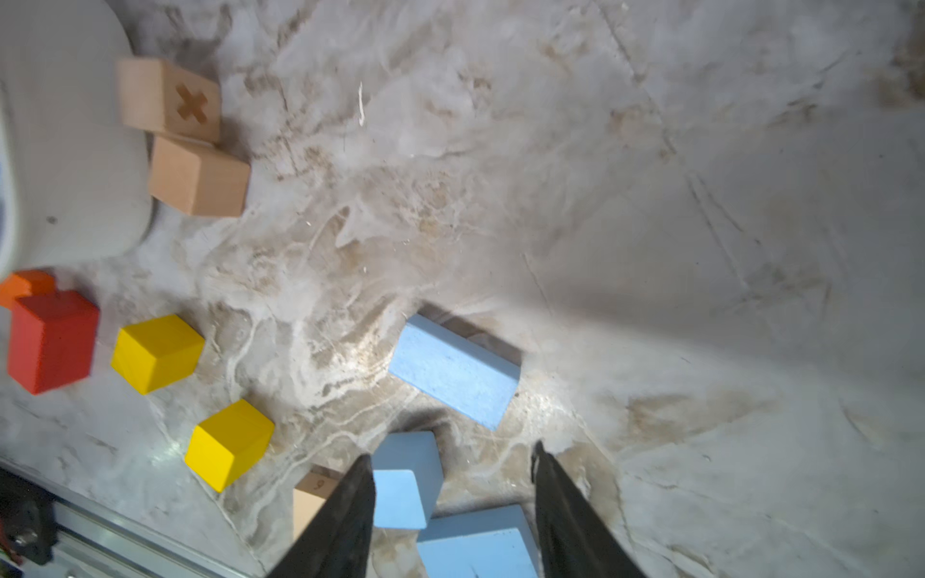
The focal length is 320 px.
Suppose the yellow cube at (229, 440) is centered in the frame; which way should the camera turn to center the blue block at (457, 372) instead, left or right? right
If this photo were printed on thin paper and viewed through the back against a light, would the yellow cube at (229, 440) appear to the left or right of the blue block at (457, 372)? right
